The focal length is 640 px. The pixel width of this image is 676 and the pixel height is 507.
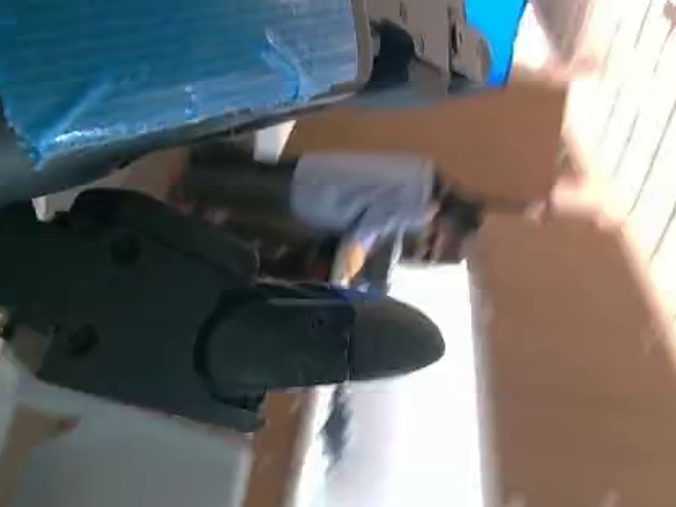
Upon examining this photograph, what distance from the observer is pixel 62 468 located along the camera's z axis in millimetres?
1075

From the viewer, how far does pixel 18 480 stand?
1.050 metres

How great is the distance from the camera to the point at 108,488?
1.071 metres

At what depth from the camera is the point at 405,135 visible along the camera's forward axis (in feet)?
10.552

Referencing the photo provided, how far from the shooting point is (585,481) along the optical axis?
2.482 meters

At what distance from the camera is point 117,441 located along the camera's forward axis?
1133 mm

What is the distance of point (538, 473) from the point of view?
8.136 feet
